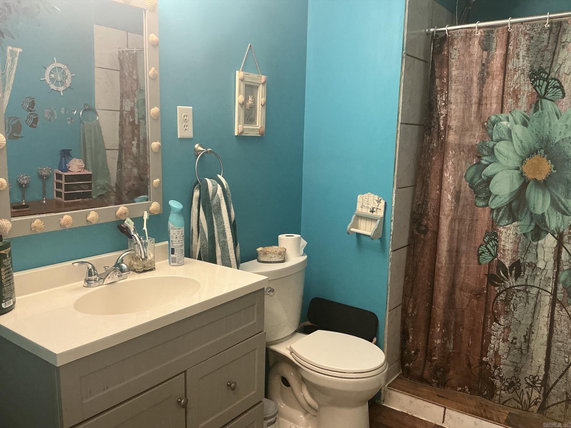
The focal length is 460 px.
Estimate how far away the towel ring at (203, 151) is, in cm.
188.7
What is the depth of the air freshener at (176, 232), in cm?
172.3
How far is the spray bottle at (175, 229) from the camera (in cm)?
172.3
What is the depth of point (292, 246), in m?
2.295
